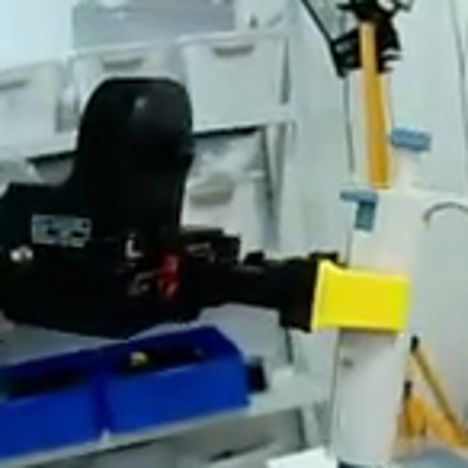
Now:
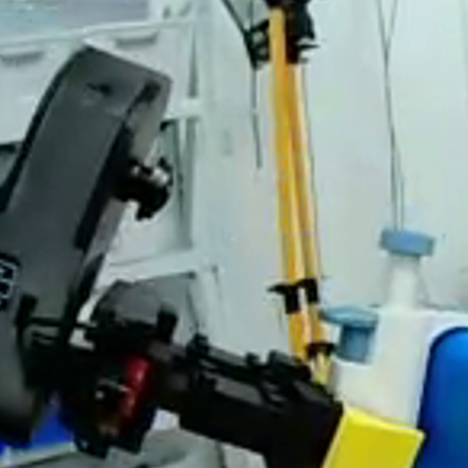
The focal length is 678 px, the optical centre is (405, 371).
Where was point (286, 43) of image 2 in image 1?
[375, 54]
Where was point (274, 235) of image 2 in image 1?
hidden
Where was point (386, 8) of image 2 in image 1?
[461, 18]
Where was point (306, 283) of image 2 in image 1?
hidden
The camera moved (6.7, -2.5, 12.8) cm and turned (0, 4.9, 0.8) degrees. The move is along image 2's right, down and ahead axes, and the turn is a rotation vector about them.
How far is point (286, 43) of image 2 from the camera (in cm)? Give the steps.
In image 1: (375, 54)
Lens distortion: too large to triangulate
Depth ≈ 163.8 cm
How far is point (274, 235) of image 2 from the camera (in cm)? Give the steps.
In image 1: hidden, so can't triangulate
Depth ≈ 236.8 cm
